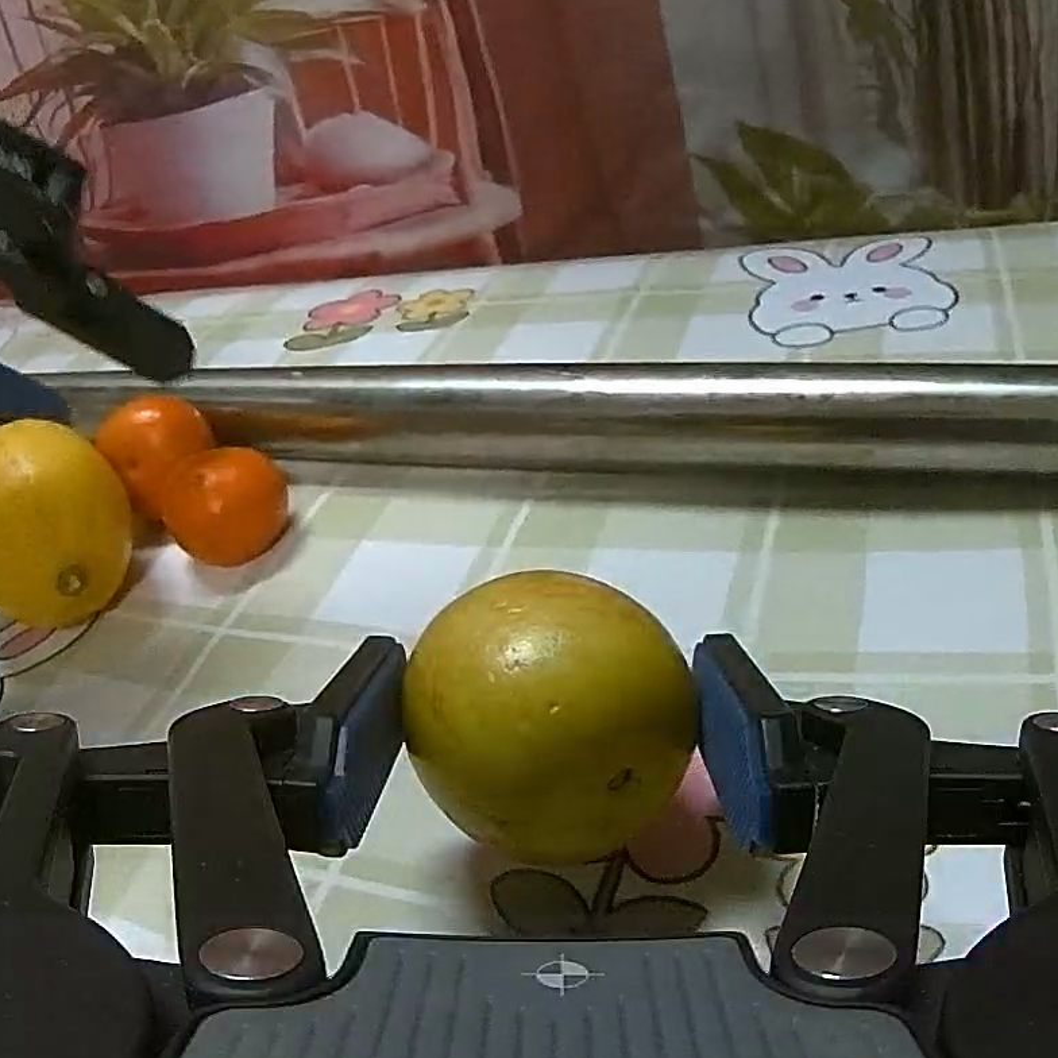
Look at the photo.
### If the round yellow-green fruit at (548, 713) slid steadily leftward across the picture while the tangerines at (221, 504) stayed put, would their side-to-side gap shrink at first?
Yes.

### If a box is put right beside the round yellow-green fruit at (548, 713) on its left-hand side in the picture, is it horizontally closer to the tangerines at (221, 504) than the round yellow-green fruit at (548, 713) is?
Yes.

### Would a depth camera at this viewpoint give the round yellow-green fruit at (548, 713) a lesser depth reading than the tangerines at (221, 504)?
Yes.

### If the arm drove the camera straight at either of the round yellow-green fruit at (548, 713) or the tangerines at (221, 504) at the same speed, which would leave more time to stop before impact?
The tangerines.

